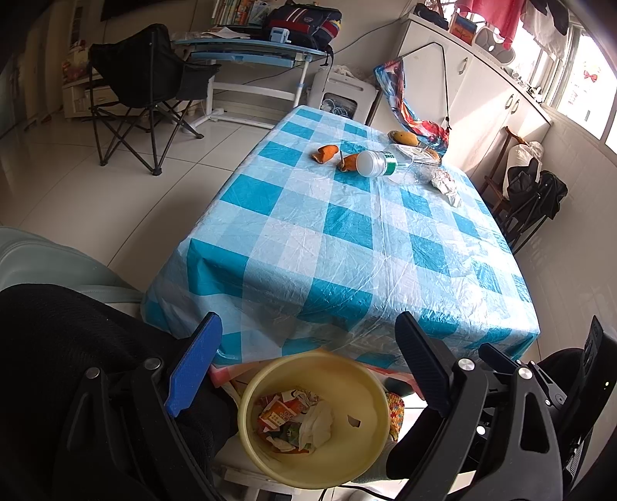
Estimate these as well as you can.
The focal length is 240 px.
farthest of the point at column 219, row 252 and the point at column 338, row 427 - the point at column 338, row 427
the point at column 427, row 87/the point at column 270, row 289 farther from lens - the point at column 427, row 87
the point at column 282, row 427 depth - 39.4 cm
